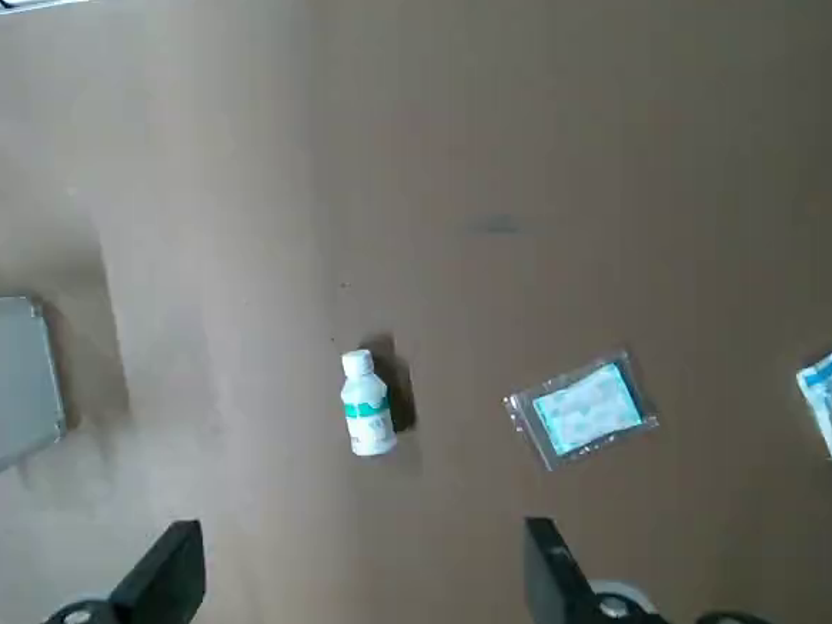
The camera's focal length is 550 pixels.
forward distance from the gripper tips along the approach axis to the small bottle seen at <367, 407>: 370mm
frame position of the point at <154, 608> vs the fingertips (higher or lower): lower
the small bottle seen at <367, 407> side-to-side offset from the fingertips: 23mm to the left
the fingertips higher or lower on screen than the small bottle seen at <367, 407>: lower
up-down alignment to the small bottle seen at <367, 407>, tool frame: 62mm down
